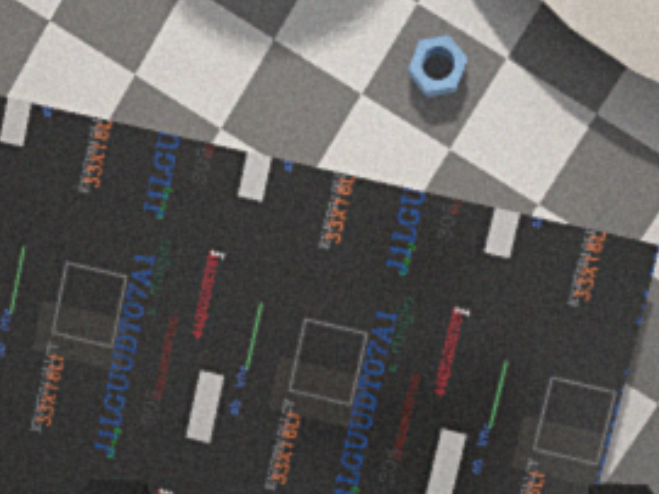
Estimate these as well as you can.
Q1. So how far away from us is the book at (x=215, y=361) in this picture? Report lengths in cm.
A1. About 18.3 centimetres.

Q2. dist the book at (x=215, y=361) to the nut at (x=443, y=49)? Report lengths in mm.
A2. About 98 millimetres.

